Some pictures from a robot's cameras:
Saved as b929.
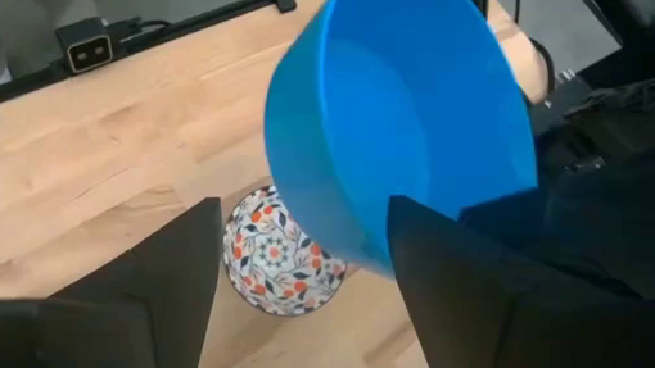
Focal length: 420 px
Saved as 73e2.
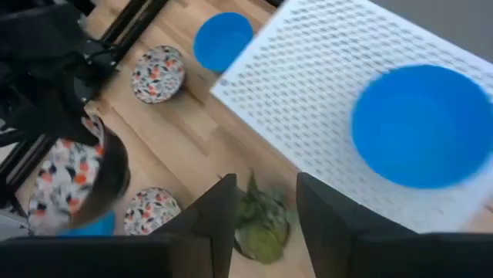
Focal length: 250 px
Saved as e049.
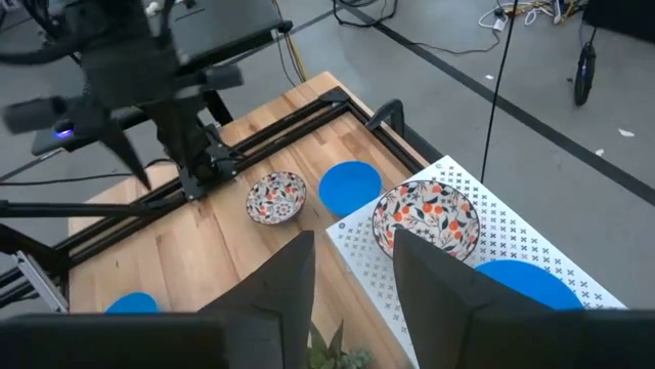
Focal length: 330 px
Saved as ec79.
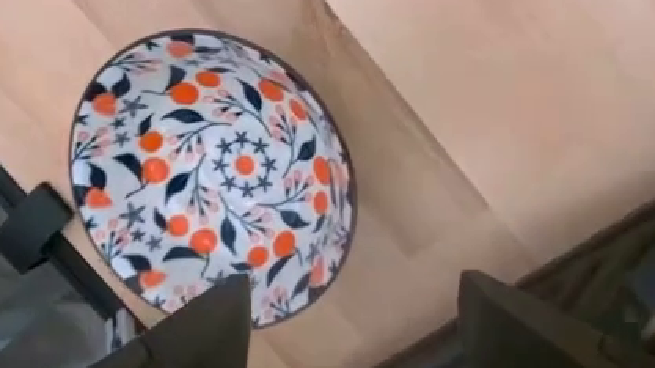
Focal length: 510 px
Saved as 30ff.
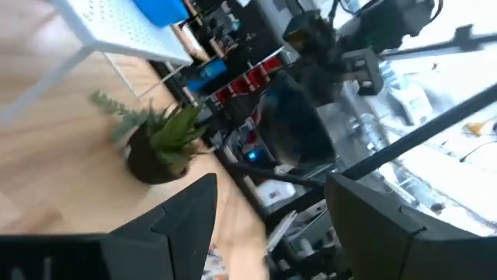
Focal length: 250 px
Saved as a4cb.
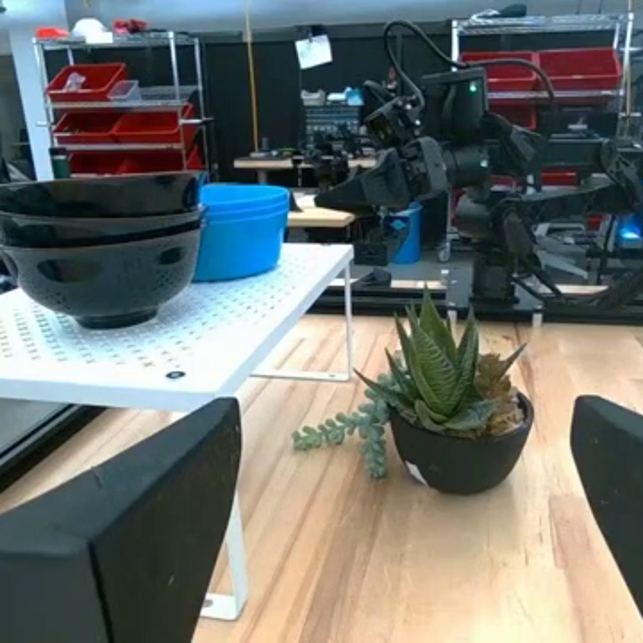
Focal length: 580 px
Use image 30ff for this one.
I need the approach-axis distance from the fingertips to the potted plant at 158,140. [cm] Roughly 22.0 cm.
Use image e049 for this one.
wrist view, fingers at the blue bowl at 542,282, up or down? Looks like down.
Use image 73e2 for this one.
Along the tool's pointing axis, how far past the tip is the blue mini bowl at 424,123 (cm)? 14.9 cm or so.
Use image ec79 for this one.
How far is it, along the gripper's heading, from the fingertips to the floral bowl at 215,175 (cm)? 13.6 cm along the approach axis.
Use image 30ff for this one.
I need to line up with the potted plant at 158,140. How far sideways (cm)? It comes to 13.4 cm to the left.
